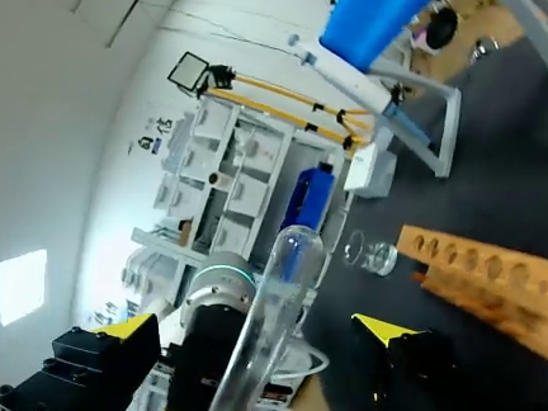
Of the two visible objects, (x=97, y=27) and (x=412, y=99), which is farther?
(x=97, y=27)

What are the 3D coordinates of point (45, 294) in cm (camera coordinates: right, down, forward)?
(-226.0, 84.8, 181.1)

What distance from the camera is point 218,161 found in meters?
1.873

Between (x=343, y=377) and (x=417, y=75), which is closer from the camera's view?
(x=417, y=75)

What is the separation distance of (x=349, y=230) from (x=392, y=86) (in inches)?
92.78

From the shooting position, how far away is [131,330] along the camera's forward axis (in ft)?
0.242

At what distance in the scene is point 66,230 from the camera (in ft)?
6.685

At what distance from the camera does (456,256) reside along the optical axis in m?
0.218

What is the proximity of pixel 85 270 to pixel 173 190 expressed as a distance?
62.11 inches

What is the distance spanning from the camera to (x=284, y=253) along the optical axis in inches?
4.21

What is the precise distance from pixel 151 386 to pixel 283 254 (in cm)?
262.7

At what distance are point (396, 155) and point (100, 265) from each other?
2.847 m

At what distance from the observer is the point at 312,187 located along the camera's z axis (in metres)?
1.848

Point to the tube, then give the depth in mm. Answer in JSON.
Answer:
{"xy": [280, 284], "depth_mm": 106}

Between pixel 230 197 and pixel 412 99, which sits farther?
pixel 230 197

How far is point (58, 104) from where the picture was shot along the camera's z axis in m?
1.432

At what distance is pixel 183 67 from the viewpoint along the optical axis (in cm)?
157.3

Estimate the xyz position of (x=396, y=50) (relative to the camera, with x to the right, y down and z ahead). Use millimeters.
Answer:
(1350, -1702, 2336)

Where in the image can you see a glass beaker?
(369, 255)
